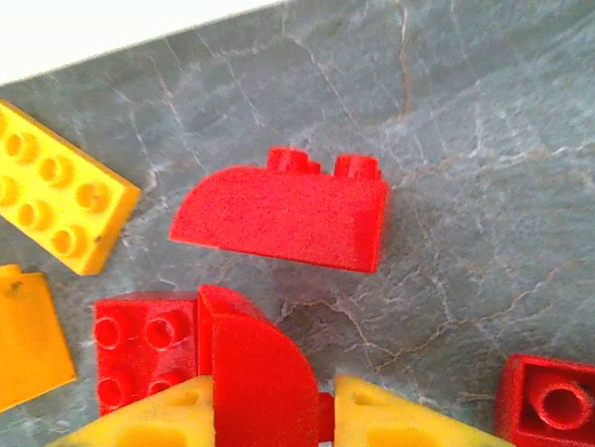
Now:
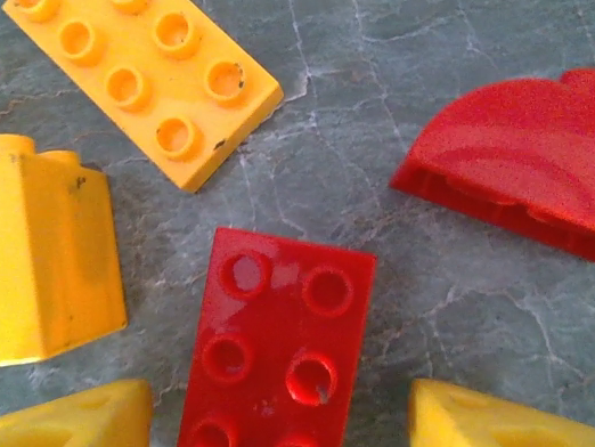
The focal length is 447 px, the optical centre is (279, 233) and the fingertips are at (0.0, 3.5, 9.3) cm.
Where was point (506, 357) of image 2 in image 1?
[333, 350]
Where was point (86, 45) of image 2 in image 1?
[1, 192]
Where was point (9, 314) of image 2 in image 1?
out of view
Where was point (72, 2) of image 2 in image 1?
out of view
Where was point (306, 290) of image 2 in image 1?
[147, 336]
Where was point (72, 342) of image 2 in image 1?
[20, 398]
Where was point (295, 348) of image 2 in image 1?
[149, 377]
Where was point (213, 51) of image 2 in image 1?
[77, 178]
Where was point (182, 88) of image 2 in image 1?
[65, 207]
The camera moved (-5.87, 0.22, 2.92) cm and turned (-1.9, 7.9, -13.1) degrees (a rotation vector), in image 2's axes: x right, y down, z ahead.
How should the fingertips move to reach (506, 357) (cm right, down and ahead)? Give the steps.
Match in image 1: (333, 350)
Lens distortion: small
Without the rotation = (333, 350) rotated by (1.9, -7.9, 13.1) degrees = (246, 336)
Disparity in x = 246 - 506 = -260 px
Pixels from centre = 246 - 279 = -33 px
Depth = (focal length * move right - pixels from centre * move ahead) / disparity = (447 * (-5.87) - (-33) * 2.92) / (-260) = (-2623.89 - (-96.36)) / (-260) = -2527.53 / (-260) = 9.7 cm
Right of the camera = (x - centre x) * depth / focal length = (506 - 279) * 9.7 / 447 = 4.9 cm
Down from the camera = (y - centre y) * depth / focal length = (357 - 233) * 9.7 / 447 = 2.7 cm
Offset = (right, down, depth) - fingertips = (4.9, 2.7, 9.7) - (0.0, 3.5, 9.3) = (4.9, -0.8, 0.4) cm
If I closed now, would that point be between the fingertips? maybe
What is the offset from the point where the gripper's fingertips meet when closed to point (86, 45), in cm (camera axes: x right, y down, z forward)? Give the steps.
Match in image 1: (1, 192)
Lens distortion: small
Without the rotation = (1, 192) rotated by (1.9, -7.9, 13.1) degrees = (-74, 96)
Disparity in x = -74 - 86 = -160 px
Pixels from centre = -74 - 279 = -353 px
Depth = (focal length * move right - pixels from centre * move ahead) / disparity = (447 * (-5.87) - (-353) * 2.92) / (-160) = (-2623.89 - (-1030.76)) / (-160) = -1593.13 / (-160) = 10.0 cm
Right of the camera = (x - centre x) * depth / focal length = (86 - 279) * 10.0 / 447 = -4.3 cm
Down from the camera = (y - centre y) * depth / focal length = (45 - 233) * 10.0 / 447 = -4.2 cm
Offset = (right, down, depth) - fingertips = (-4.3, -4.2, 10.0) - (0.0, 3.5, 9.3) = (-4.3, -7.7, 0.7) cm
If I closed now, would that point be between the fingertips? no
